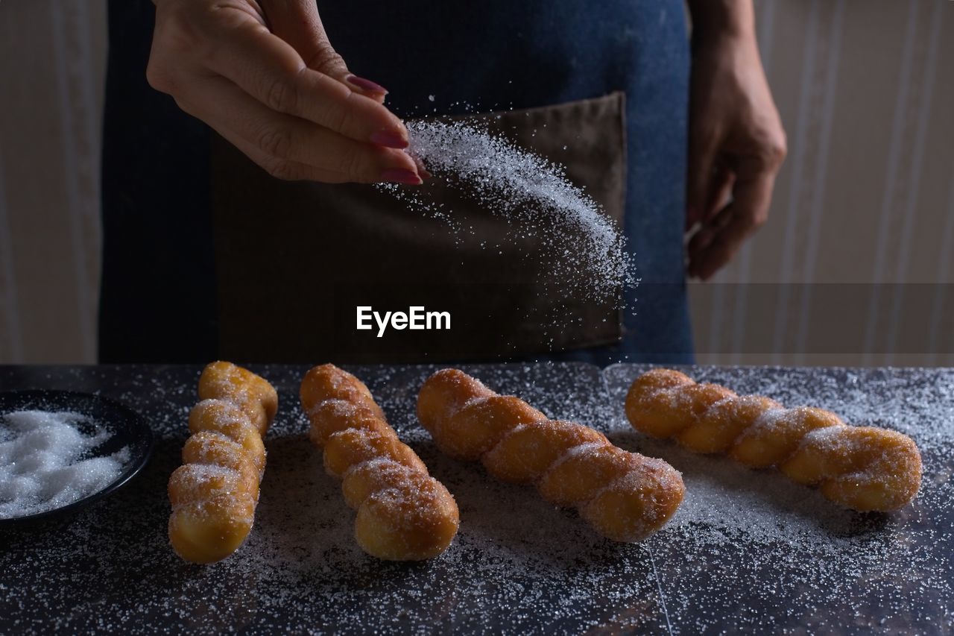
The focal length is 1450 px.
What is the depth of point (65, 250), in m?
1.266
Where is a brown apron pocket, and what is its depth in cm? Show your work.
Position in the image: (409, 256)
Edges: (218, 288), (621, 224)
Size in pixels = sqrt((621 - 218)^2 + (288 - 224)^2) = 408 px
Actual size: about 25.5 cm
Distance = focal length * actual size / size in pixels = 1450 * 25.5 / 408 = 90.6 cm
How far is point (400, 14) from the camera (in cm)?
84.8
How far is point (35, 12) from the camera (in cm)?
118.5
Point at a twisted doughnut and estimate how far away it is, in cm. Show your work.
Position in the image: (780, 441)
Edges: (629, 391), (918, 483)
Size in pixels = sqrt((918 - 629)^2 + (483 - 391)^2) = 303 px
Actual size: about 15.9 cm
Distance = focal length * actual size / size in pixels = 1450 * 15.9 / 303 = 76.1 cm
